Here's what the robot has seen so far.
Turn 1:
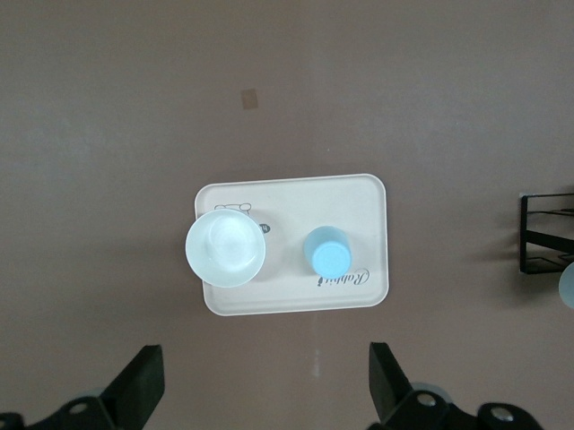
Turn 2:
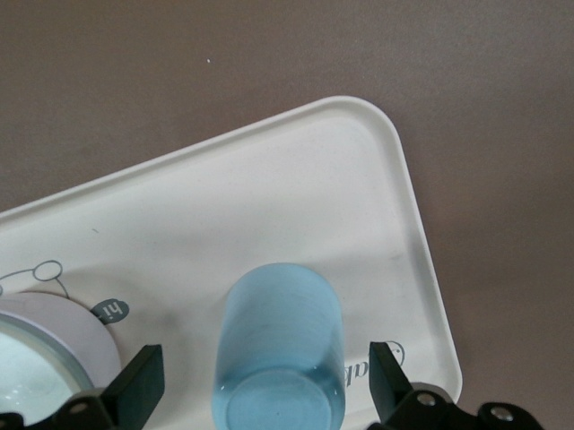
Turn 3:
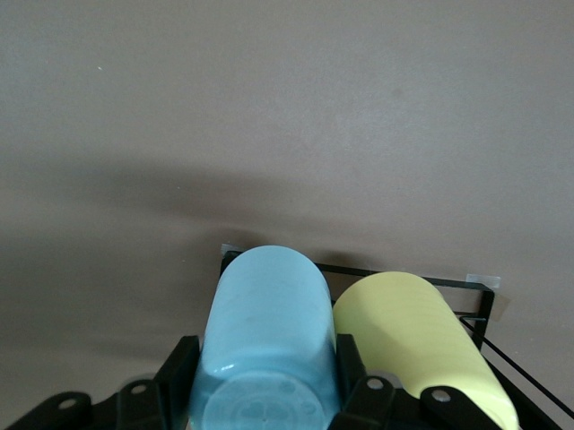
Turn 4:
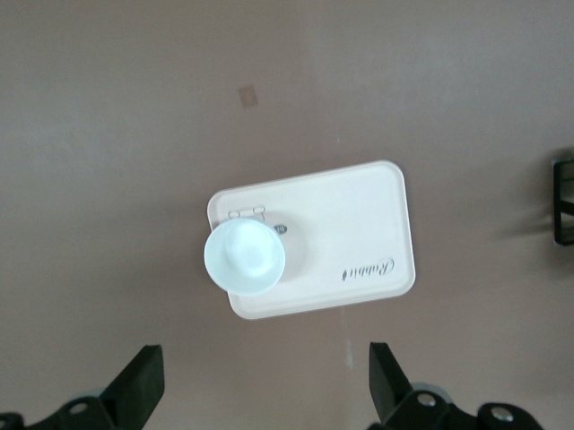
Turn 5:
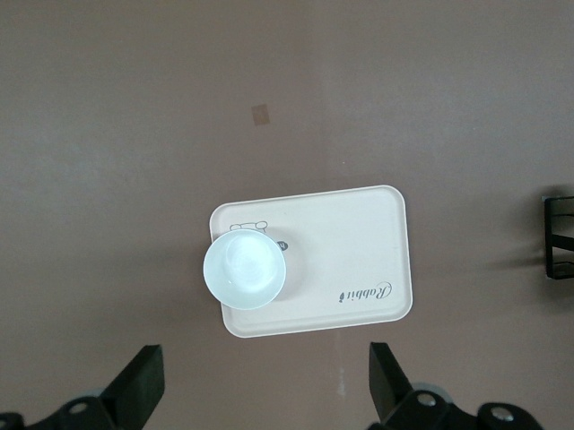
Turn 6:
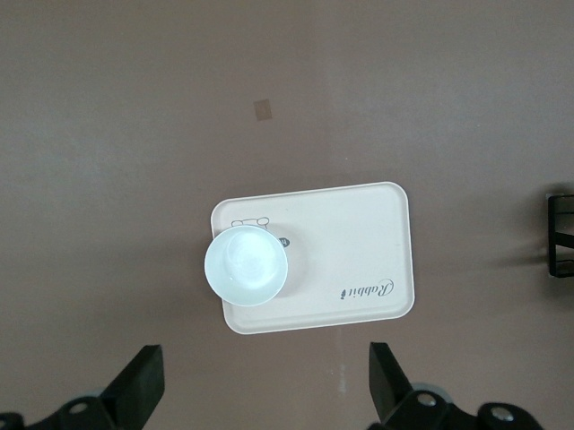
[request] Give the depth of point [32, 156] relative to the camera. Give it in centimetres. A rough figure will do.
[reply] 53
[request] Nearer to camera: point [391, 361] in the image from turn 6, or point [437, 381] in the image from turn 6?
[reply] point [391, 361] in the image from turn 6
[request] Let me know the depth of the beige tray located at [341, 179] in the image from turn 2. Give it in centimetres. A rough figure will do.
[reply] 20
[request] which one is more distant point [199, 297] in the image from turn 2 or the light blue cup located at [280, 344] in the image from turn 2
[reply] point [199, 297] in the image from turn 2
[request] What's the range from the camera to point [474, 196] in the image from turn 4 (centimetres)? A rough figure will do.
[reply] 53
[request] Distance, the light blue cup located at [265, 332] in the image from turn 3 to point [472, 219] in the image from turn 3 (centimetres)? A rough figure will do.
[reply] 23
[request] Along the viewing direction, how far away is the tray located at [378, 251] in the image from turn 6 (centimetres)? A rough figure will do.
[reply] 55
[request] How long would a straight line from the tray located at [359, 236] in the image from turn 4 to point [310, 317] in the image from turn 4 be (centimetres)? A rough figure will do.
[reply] 16
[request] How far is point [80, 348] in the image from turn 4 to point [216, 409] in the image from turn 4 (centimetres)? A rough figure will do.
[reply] 27
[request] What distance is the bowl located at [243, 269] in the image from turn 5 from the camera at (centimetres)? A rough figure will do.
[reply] 54
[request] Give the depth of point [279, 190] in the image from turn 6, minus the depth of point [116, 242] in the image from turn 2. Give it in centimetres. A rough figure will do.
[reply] 33
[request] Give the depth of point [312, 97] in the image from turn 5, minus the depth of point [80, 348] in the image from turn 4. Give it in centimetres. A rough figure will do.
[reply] -9
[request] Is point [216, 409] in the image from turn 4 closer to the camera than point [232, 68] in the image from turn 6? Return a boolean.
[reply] false
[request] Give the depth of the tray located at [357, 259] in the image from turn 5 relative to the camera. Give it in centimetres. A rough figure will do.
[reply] 55
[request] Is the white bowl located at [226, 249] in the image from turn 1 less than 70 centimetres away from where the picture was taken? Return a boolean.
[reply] true
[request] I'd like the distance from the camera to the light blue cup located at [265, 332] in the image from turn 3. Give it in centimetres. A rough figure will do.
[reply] 12
